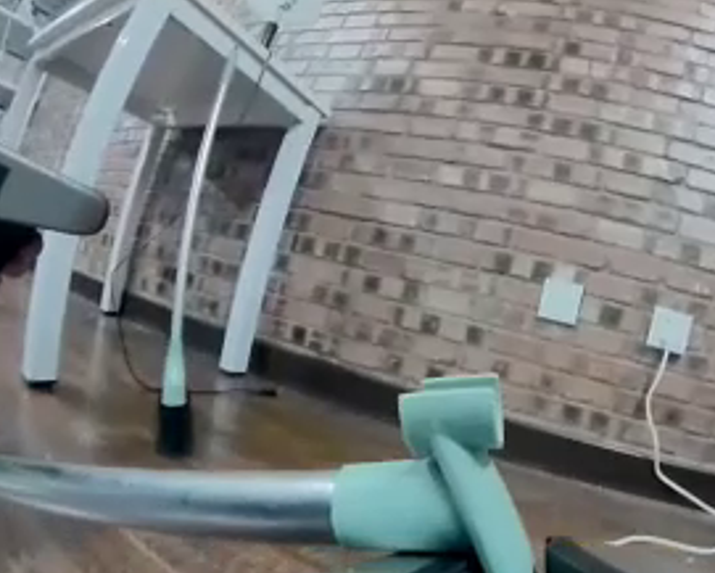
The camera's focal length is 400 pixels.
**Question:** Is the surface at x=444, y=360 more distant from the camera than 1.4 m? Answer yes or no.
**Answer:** No

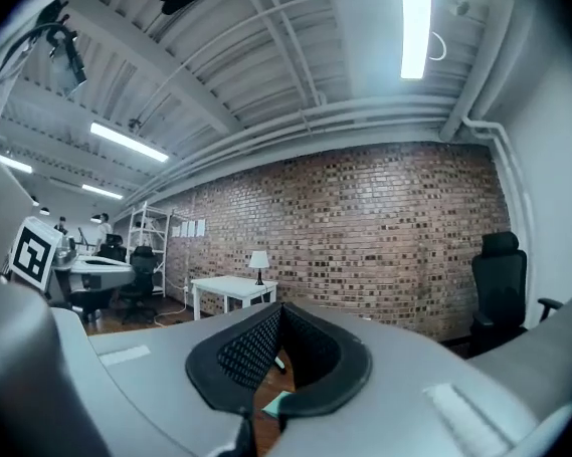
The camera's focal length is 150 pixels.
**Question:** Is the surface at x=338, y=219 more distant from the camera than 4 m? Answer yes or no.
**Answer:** No

